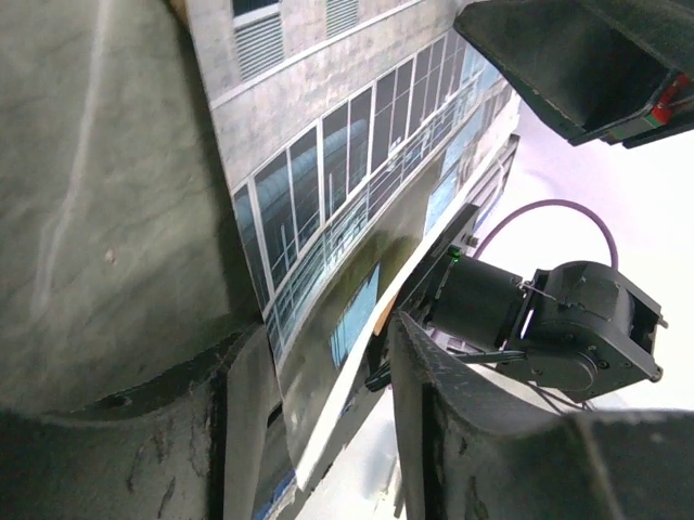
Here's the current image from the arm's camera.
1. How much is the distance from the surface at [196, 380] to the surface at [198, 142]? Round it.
Around 0.05 meters, point to point.
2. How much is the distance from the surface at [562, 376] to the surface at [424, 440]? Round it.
Around 0.26 meters, point to point.
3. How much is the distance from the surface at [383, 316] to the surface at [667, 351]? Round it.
Around 0.19 meters, point to point.
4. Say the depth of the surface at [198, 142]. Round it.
0.10 meters.
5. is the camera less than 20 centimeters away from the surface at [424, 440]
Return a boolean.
true
